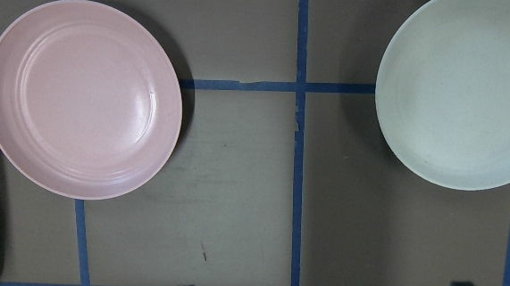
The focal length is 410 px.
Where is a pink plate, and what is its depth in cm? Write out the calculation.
Position in the image: (87, 99)
Edge pixels: (91, 1), (91, 200)
Apparent size = 200 - 1 = 199 px
True size ~ 20.3 cm
Distance from the camera = focal length * true size / apparent size = 410 * 20.3 / 199 = 41.8 cm
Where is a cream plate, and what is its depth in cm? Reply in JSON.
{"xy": [473, 85], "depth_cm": 42.5}
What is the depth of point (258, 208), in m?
0.463
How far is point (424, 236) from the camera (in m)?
0.467
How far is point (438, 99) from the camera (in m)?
0.427
